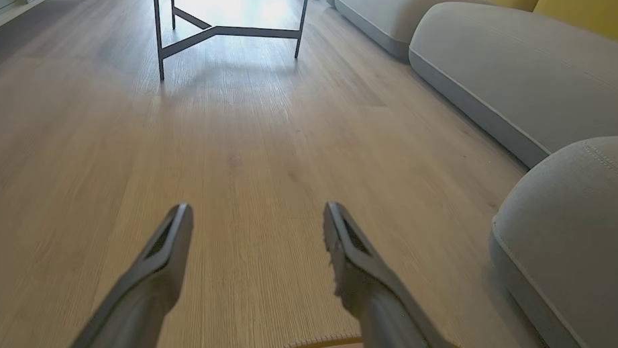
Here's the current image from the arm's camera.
Prompt: Find any seat and give the pixel. If it isn't there, say "none".
Response: <606, 243>

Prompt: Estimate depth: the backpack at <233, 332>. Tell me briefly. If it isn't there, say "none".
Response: none

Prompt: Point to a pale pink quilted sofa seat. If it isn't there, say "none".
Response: none

